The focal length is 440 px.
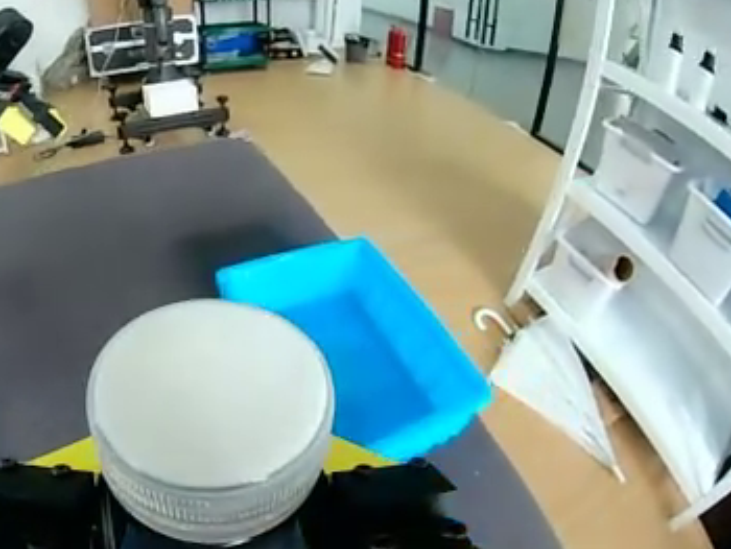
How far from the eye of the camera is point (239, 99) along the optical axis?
117.96 inches

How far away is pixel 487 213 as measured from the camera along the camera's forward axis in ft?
7.297

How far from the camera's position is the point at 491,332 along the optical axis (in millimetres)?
1583

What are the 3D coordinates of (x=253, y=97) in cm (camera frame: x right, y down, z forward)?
(-78.1, -134.5, 306.8)

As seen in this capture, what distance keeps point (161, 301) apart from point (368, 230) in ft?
5.016

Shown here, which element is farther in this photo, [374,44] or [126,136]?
[374,44]

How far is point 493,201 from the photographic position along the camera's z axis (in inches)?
91.97

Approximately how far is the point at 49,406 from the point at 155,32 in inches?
97.02

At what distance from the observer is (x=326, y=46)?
13.291ft

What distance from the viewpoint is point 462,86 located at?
12.806 feet

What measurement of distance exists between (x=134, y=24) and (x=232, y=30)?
1038 mm

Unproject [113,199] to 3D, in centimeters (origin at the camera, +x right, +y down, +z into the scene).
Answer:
(-37.5, -11.8, 58.4)

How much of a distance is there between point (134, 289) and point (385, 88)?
11.529ft

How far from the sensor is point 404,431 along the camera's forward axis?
0.318 m

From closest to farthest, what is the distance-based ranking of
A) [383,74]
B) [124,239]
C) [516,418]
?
[124,239] < [516,418] < [383,74]

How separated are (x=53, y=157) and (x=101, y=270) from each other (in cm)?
235.7

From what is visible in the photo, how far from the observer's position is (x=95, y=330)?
15.87 inches

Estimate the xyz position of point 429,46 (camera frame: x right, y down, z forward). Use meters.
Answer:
(0.786, -2.269, 4.083)

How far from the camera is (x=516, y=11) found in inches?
121.93

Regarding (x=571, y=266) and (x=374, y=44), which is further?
(x=374, y=44)

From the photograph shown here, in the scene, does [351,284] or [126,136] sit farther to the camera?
[126,136]

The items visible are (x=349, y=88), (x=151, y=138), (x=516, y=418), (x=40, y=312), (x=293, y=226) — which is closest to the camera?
(x=40, y=312)

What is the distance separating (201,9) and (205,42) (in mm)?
340
